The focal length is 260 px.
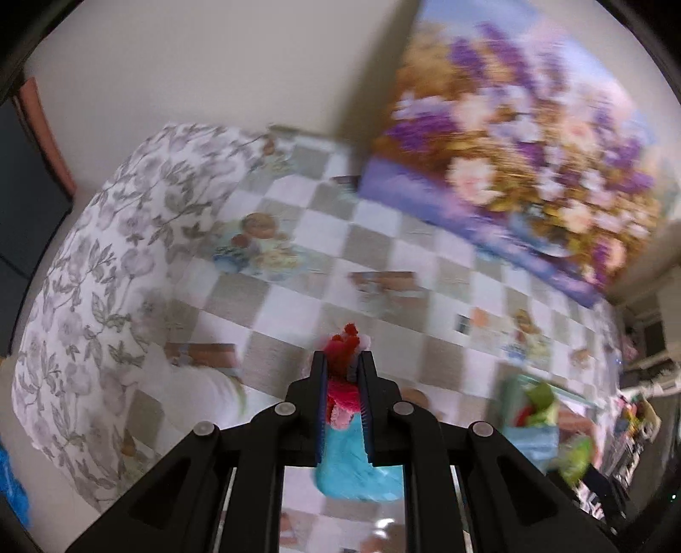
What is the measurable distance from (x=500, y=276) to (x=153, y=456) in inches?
21.85

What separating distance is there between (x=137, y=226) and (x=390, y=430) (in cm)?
42.4

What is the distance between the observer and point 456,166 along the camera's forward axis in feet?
0.999

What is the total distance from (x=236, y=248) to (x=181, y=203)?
0.135 m

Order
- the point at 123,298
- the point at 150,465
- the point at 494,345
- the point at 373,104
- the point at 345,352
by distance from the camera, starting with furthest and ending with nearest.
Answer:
the point at 373,104, the point at 494,345, the point at 123,298, the point at 150,465, the point at 345,352

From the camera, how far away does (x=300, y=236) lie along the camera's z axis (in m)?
0.338

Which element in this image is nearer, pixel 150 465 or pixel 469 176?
pixel 150 465

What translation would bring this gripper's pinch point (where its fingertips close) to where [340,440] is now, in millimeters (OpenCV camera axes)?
(1, 78, 44)

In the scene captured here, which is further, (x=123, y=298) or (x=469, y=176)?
(x=469, y=176)

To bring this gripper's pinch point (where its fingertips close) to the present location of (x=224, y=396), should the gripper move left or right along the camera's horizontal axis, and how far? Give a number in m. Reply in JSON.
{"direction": "left", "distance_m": 0.090}

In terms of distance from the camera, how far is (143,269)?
0.281 meters

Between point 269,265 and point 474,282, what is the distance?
295 mm

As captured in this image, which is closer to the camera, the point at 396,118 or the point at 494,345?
the point at 396,118

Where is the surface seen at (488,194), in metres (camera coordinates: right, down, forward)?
(0.219, -0.143, 0.319)

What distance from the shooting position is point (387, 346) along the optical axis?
0.984 ft

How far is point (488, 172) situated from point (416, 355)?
0.272 metres

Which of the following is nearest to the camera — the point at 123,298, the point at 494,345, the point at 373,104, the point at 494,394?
the point at 123,298

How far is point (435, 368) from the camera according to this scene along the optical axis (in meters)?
0.298

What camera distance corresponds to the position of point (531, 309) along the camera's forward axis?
360mm

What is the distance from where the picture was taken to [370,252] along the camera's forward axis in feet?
1.131

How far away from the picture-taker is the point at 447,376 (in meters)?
0.296

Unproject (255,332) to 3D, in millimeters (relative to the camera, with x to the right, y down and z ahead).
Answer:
(-94, 45, 281)

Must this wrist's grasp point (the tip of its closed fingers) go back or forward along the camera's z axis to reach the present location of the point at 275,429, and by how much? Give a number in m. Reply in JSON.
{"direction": "back", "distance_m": 0.066}

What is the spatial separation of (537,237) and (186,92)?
72.5cm

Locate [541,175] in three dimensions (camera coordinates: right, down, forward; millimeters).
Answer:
(293, -170, 265)

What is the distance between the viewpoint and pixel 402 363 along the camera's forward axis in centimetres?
29.4

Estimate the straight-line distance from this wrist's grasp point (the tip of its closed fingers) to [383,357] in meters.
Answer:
0.176
